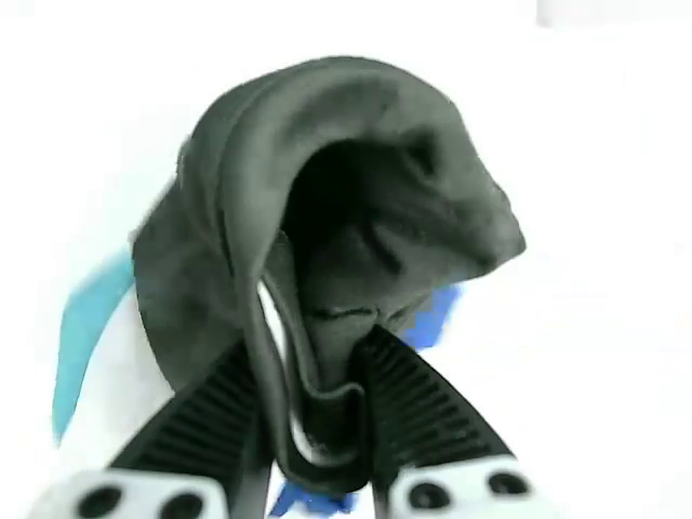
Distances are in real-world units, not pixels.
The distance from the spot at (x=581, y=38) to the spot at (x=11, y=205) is 44 centimeters.
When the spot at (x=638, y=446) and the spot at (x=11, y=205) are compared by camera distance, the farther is the spot at (x=11, y=205).
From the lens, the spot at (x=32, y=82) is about 40 centimeters away.
